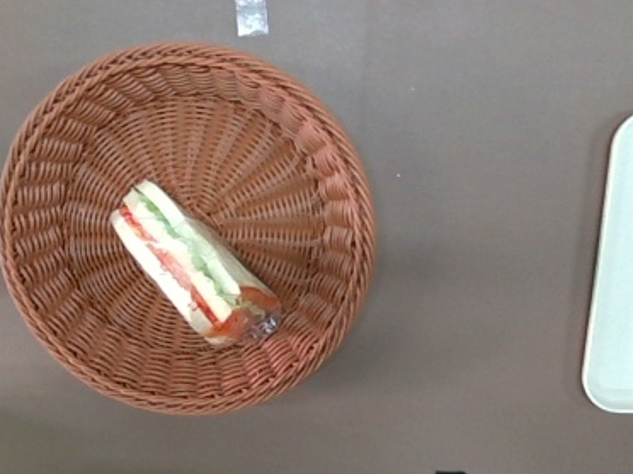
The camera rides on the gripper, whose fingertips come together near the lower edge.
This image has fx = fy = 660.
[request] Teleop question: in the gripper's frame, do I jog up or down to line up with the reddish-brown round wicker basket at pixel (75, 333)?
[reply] Down
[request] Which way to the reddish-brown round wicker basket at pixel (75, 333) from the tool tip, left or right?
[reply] Left
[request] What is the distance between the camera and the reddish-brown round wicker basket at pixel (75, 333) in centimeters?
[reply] ~54.7 cm
